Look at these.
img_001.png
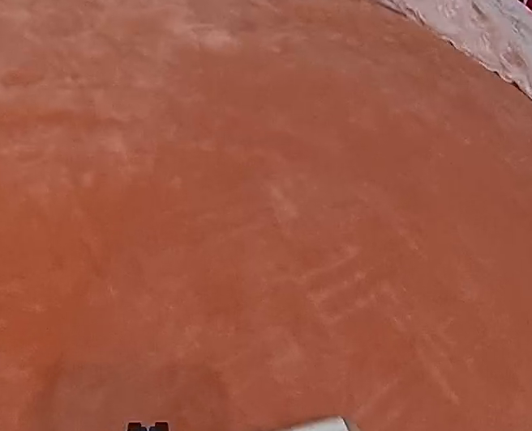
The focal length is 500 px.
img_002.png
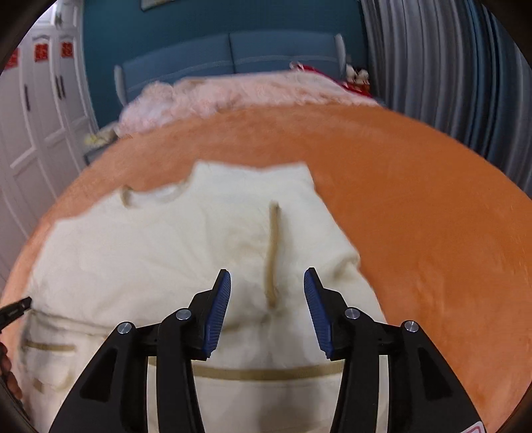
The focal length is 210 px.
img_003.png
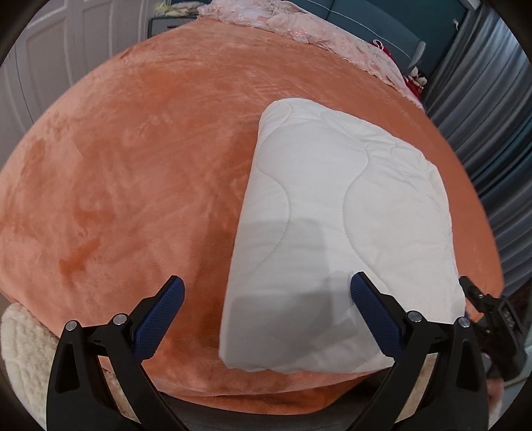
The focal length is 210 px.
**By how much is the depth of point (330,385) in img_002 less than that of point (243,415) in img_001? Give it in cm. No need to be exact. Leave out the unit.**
14

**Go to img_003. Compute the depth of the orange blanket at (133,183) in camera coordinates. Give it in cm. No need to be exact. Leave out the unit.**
19

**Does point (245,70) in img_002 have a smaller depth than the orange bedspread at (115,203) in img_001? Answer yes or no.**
no

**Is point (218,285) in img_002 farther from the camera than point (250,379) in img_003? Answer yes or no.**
no

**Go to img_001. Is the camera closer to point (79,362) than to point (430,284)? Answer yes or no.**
yes

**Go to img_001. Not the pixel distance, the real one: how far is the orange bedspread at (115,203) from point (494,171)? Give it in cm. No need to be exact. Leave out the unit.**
56

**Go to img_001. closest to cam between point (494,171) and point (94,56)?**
point (94,56)

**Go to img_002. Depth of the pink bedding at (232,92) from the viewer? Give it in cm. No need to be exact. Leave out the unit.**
102

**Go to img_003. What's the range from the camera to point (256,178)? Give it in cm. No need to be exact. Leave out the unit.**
16

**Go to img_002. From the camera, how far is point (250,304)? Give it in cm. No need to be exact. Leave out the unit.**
16

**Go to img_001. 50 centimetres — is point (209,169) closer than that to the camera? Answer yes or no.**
yes

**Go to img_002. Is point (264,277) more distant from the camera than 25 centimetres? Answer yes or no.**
no

